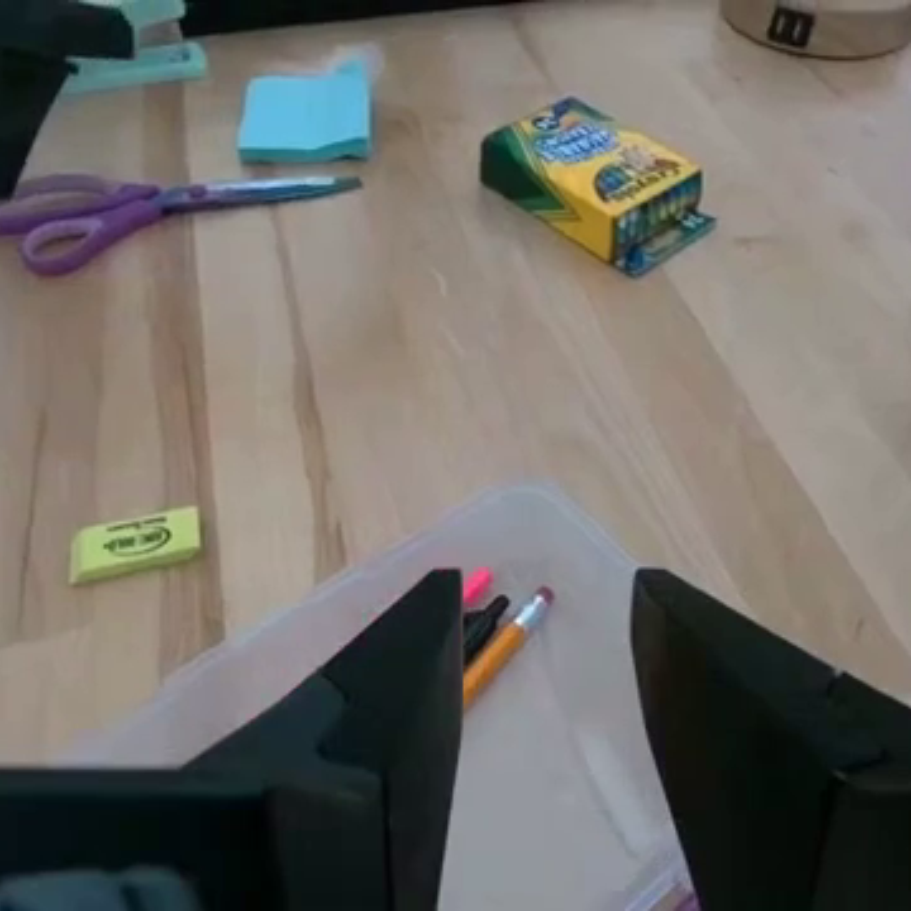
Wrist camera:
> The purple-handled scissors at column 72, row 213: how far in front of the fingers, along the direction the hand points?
350 millimeters
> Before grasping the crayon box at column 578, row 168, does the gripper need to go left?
No
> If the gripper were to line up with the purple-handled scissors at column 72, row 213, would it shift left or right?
Left
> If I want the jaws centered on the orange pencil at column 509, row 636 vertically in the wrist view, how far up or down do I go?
102 millimeters down
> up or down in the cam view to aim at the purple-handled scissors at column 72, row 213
Up
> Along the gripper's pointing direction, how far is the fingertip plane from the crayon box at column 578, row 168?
355 millimeters
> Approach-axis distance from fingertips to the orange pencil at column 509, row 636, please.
150 millimeters
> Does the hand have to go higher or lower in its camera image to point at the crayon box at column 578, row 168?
Up
